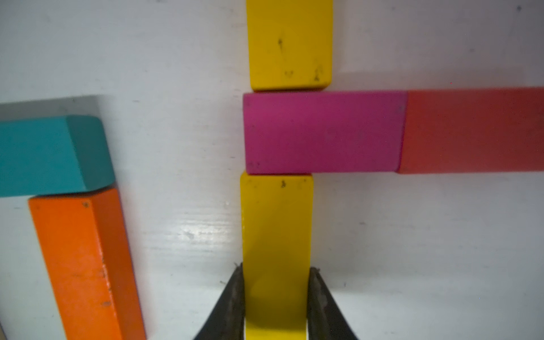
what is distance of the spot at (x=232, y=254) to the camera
Close to 0.101 meters.
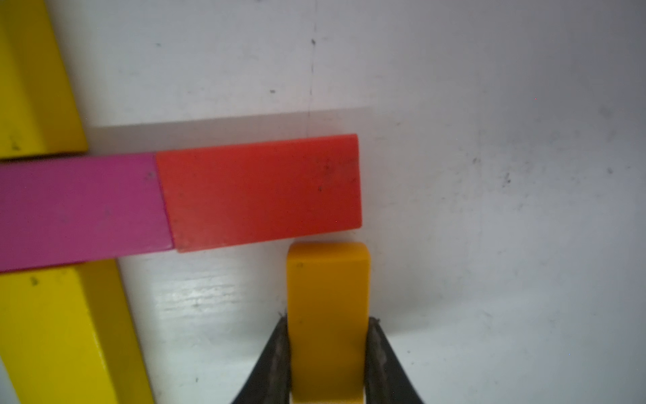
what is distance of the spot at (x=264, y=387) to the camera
Close to 0.063 meters.
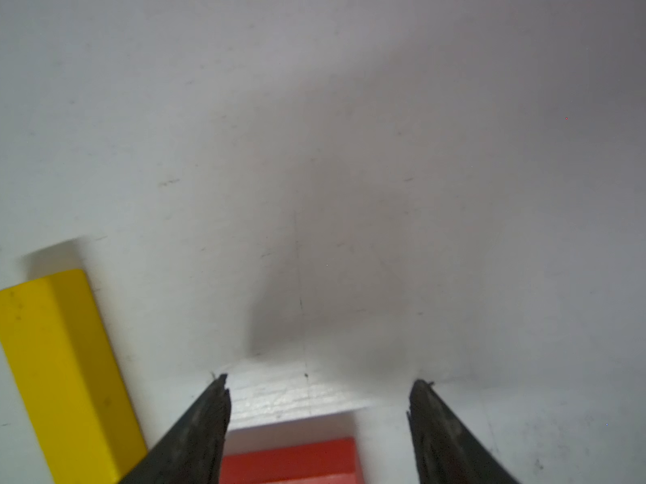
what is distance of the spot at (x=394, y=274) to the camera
Close to 0.106 meters.
